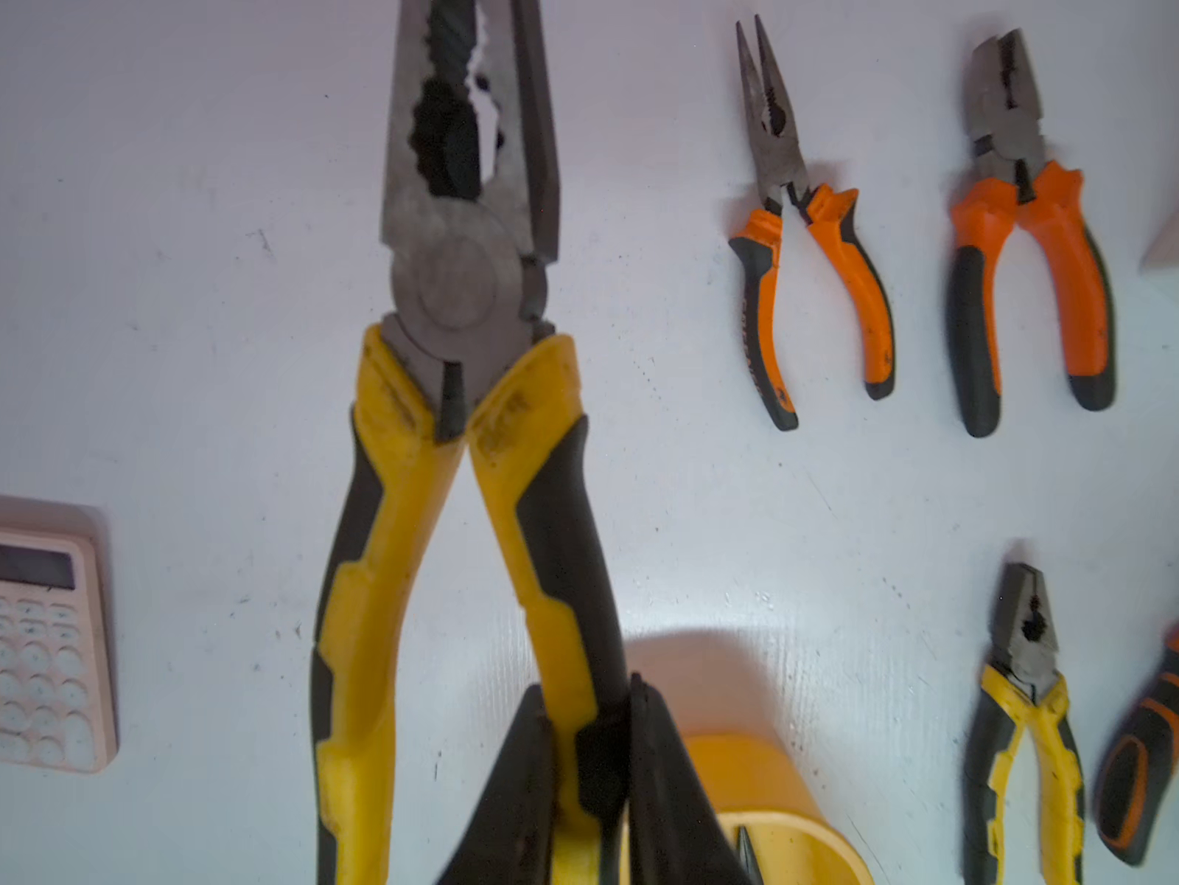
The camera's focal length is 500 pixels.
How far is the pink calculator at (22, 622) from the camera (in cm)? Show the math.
Real size ~ 14.1 cm
Opposite edges: (12, 529), (39, 766)
Size in the image = sqrt((39 - 12)**2 + (766 - 529)**2) = 239 px
Distance from the camera = focal length * real size / size in the image = 500 * 14.1 / 239 = 29.5 cm
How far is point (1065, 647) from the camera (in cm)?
25.6
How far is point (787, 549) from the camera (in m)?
0.258
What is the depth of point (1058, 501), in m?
0.245
